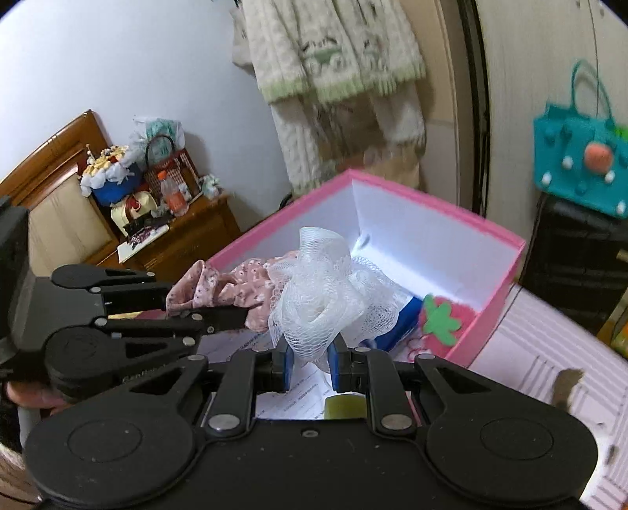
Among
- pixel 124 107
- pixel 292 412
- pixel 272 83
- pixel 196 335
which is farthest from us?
pixel 124 107

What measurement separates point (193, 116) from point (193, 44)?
1.139 feet

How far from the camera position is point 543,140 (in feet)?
1.522

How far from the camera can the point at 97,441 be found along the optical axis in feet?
0.131

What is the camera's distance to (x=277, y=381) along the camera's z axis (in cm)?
9.1

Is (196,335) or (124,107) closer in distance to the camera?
(196,335)

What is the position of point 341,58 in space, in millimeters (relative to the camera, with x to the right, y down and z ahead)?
(89, -597, 652)

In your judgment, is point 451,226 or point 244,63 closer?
point 451,226

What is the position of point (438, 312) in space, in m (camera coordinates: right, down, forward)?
(0.114, 0.035, 0.240)

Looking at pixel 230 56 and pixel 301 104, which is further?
pixel 230 56

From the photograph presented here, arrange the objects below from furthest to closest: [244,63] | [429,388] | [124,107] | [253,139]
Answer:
[253,139], [244,63], [124,107], [429,388]

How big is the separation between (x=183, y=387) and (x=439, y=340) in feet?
0.698

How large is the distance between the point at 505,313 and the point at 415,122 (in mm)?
950

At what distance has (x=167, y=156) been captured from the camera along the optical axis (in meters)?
1.014

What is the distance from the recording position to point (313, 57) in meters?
0.635

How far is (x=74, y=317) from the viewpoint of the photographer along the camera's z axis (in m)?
0.127

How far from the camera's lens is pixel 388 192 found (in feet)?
0.915

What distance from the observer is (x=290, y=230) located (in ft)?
0.978

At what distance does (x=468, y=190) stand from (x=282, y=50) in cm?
92.1

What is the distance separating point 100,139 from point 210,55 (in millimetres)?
596

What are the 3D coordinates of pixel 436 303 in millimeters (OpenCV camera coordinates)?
(115, 27, 247)

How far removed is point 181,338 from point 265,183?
1423 millimetres

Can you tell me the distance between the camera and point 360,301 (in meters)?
0.127
